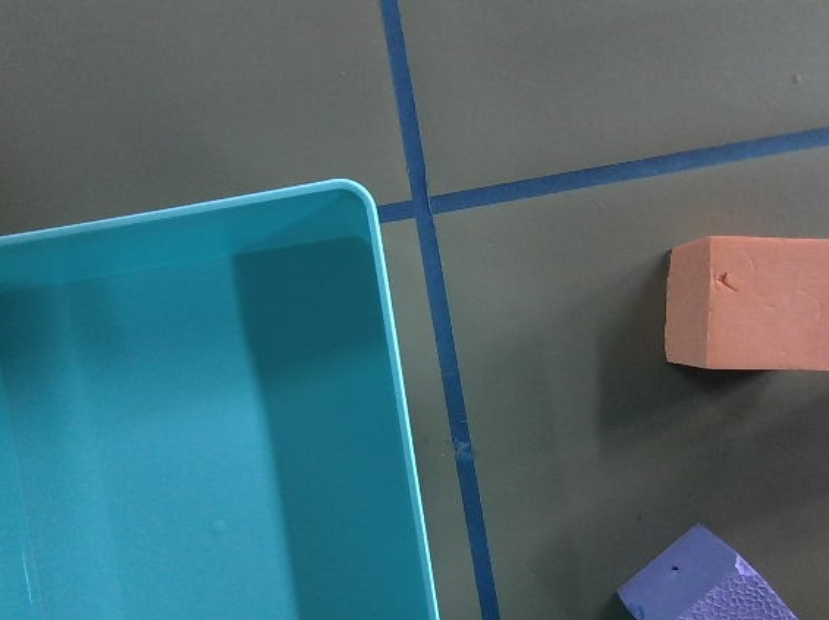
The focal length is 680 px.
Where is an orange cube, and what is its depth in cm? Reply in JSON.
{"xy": [751, 302], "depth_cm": 30.9}
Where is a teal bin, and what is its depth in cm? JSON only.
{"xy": [170, 481], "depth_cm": 38.3}
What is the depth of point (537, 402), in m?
0.374
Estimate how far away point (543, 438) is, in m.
0.374
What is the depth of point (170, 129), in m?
0.378
